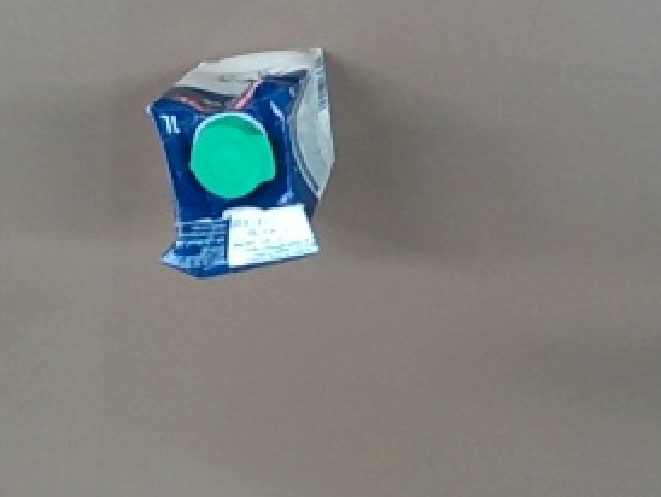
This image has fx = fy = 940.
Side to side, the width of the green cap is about 3.6 centimetres.
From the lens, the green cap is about 40.0 centimetres away.
